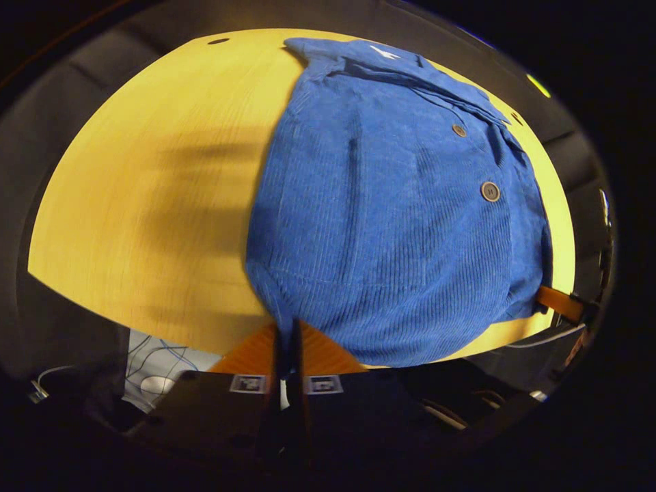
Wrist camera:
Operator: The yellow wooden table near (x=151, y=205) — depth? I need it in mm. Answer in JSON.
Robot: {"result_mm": 143}
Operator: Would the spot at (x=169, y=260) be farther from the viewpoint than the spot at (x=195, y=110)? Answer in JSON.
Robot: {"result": false}
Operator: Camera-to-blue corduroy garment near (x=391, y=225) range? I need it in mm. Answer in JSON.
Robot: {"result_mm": 163}
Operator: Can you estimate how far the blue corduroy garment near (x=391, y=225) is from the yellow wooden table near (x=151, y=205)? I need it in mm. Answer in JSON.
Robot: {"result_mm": 204}
